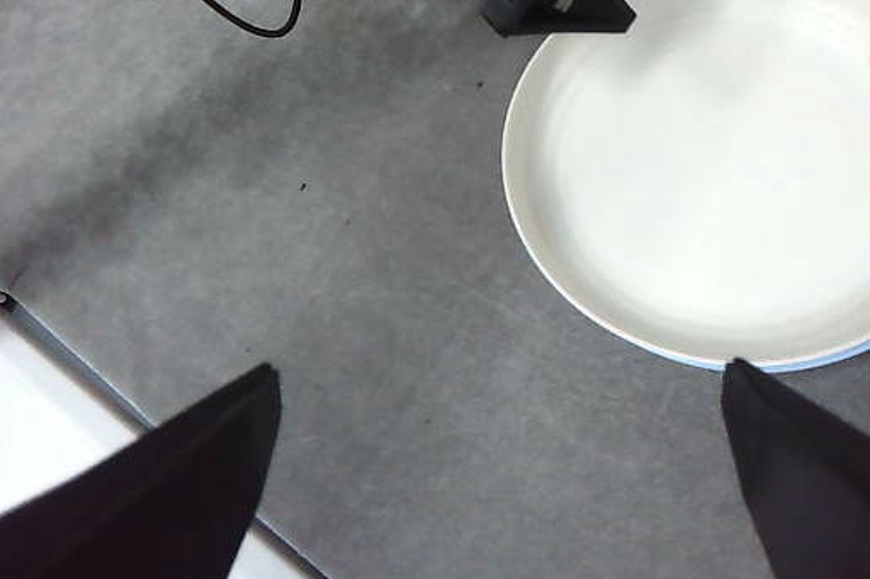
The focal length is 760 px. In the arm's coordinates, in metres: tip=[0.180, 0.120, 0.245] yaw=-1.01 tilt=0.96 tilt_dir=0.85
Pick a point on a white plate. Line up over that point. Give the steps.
White plate: pixel (743, 155)
Going straight down, the gripper lands at: (710, 551)
Error right in the picture ≈ 0.040 m
Error up in the picture ≈ 0.171 m
Picture right, in the arm's axes = (cos(yaw), sin(yaw)) = (cos(-1.01), sin(-1.01)) = (0.532, -0.847)
Picture up, in the arm's axes = (-sin(yaw), cos(yaw)) = (0.847, 0.532)
Move = error right × picture right + error up × picture up = 0.040 × (0.532, -0.847) + 0.171 × (0.847, 0.532) = (0.166, 0.057) m
Target = tip + move = (0.180, 0.120) + (0.166, 0.057) = (0.346, 0.177) m
Length of the move = √(0.166² + 0.057²) = 0.176 m
Lined up before moving (within 0.02 m)? 0.176 ≥ 0.02, so no
